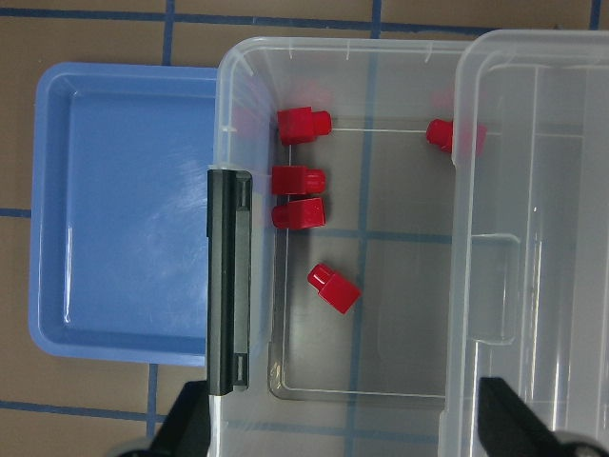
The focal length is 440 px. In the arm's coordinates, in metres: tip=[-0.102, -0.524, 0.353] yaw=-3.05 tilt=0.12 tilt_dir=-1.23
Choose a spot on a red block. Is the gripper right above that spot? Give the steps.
Red block: at (337, 290)
Where the gripper would land: (329, 283)
Offset right in the image ≈ 0.008 m
Offset up in the image ≈ -0.008 m
Image right, in the arm's axes = (cos(yaw), sin(yaw)) = (cos(-3.05), sin(-3.05)) = (-0.996, -0.091)
Image up, in the arm's axes = (-sin(yaw), cos(yaw)) = (0.091, -0.996)
Move = offset right · image right + offset up · image up = 0.008 · (-0.996, -0.091) + (-0.008) · (0.091, -0.996) = (-0.009, 0.007) m
New position = tip + move = (-0.102, -0.524) + (-0.009, 0.007) = (-0.111, -0.517) m
Distance to move = √((-0.009)² + 0.007²) = 0.011 m
Lined up (within 0.02 m)? 0.011 < 0.02, so yes
